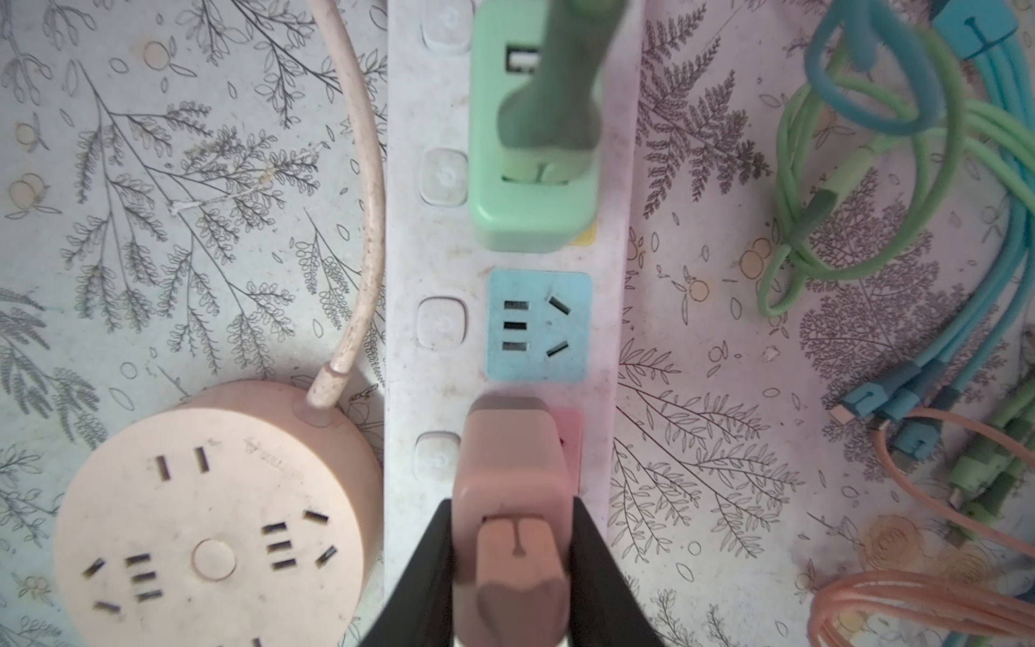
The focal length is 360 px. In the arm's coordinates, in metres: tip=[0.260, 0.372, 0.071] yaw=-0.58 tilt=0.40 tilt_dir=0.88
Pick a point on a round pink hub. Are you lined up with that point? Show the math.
Round pink hub: pixel (213, 515)
Where the gripper would land: (500, 433)
Offset right in the picture ≈ -0.097 m
Offset up in the picture ≈ -0.013 m
Picture right, in the arm's axes = (cos(yaw), sin(yaw)) = (cos(-0.58), sin(-0.58)) = (0.836, -0.548)
Picture up, in the arm's axes = (-sin(yaw), cos(yaw)) = (0.548, 0.836)
Move = offset right · picture right + offset up · picture up = -0.097 · (0.836, -0.548) + (-0.013) · (0.548, 0.836) = (-0.088, 0.042) m
Goal = tip + move = (0.260, 0.372) + (-0.088, 0.042) = (0.172, 0.414) m
Distance to move = √((-0.088)² + 0.042²) = 0.098 m
Lined up (within 0.02 m)? 0.098 ≥ 0.02, so no
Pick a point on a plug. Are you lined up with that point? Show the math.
Plug: pixel (510, 465)
Where the gripper would land: (500, 433)
Offset right in the picture ≈ 0.000 m
Offset up in the picture ≈ 0.022 m, after correcting for the viewing angle (in raw pixels, the point is below the landing spot)
Picture right, in the arm's axes = (cos(yaw), sin(yaw)) = (cos(-0.58), sin(-0.58)) = (0.836, -0.548)
Picture up, in the arm's axes = (-sin(yaw), cos(yaw)) = (0.548, 0.836)
Move = offset right · picture right + offset up · picture up = 0.000 · (0.836, -0.548) + 0.022 · (0.548, 0.836) = (0.012, 0.018) m
Goal = tip + move = (0.260, 0.372) + (0.012, 0.018) = (0.272, 0.390) m
Distance to move = √(0.012² + 0.018²) = 0.022 m
Lined up (within 0.02 m)? 0.022 ≥ 0.02, so no
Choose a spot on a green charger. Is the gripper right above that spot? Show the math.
Green charger: pixel (532, 185)
Where the gripper would land: (500, 433)
Offset right in the picture ≈ 0.003 m
Offset up in the picture ≈ 0.075 m
Picture right, in the arm's axes = (cos(yaw), sin(yaw)) = (cos(-0.58), sin(-0.58)) = (0.836, -0.548)
Picture up, in the arm's axes = (-sin(yaw), cos(yaw)) = (0.548, 0.836)
Move = offset right · picture right + offset up · picture up = 0.003 · (0.836, -0.548) + 0.075 · (0.548, 0.836) = (0.044, 0.061) m
Goal = tip + move = (0.260, 0.372) + (0.044, 0.061) = (0.304, 0.433) m
Distance to move = √(0.044² + 0.061²) = 0.075 m
Lined up (within 0.02 m)? 0.075 ≥ 0.02, so no
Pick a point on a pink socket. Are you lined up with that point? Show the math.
Pink socket: pixel (570, 429)
Where the gripper would land: (500, 433)
Offset right in the picture ≈ 0.023 m
Offset up in the picture ≈ 0.013 m
Picture right, in the arm's axes = (cos(yaw), sin(yaw)) = (cos(-0.58), sin(-0.58)) = (0.836, -0.548)
Picture up, in the arm's axes = (-sin(yaw), cos(yaw)) = (0.548, 0.836)
Move = offset right · picture right + offset up · picture up = 0.023 · (0.836, -0.548) + 0.013 · (0.548, 0.836) = (0.026, -0.002) m
Goal = tip + move = (0.260, 0.372) + (0.026, -0.002) = (0.286, 0.370) m
Distance to move = √(0.026² + (-0.002)²) = 0.026 m
Lined up (within 0.02 m)? 0.026 ≥ 0.02, so no
